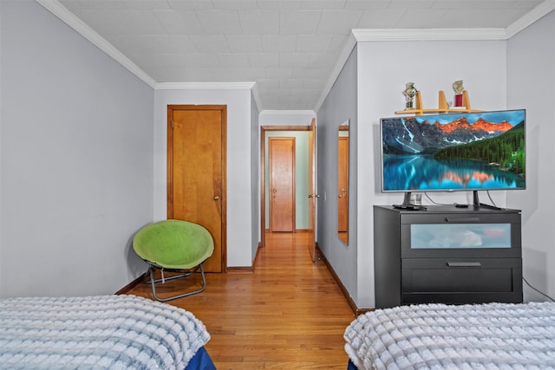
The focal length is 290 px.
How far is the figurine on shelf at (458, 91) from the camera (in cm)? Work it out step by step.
Edge pixels: (457, 80), (459, 107)
Physical size ≈ 22.4 cm
Size in the image = √((459 - 457)² + (107 - 80)²) = 27 px
Distance from the camera = focal length × physical size / size in the image = 290 × 22.4 / 27 = 240.6 cm
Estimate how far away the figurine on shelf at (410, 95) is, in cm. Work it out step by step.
Edge pixels: (408, 82), (413, 108)
Physical size ≈ 21.9 cm
Size in the image = √((413 - 408)² + (108 - 82)²) = 26 px
Distance from the camera = focal length × physical size / size in the image = 290 × 21.9 / 26 = 244.3 cm
